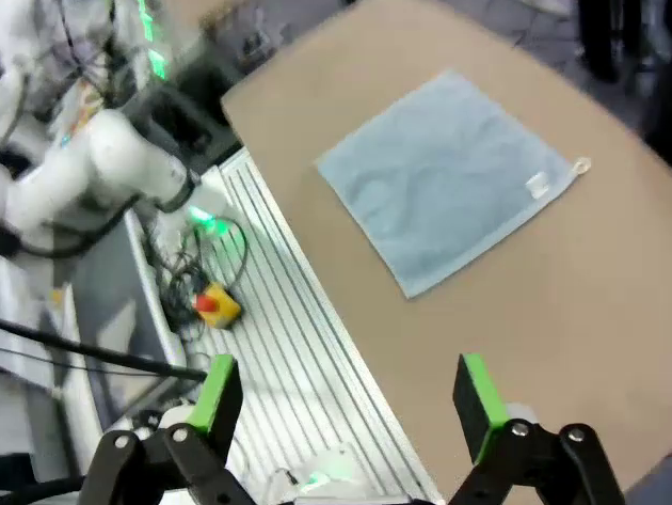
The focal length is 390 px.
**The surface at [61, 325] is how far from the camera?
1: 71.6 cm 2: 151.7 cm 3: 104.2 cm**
3

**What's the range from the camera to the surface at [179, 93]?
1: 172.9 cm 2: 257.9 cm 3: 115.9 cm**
1

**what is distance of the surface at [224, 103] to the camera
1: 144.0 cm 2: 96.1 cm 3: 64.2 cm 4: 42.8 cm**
2

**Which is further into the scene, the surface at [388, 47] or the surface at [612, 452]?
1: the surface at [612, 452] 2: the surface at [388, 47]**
2

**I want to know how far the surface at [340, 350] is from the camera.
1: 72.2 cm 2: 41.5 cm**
1

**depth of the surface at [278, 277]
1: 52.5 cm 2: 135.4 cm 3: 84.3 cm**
3

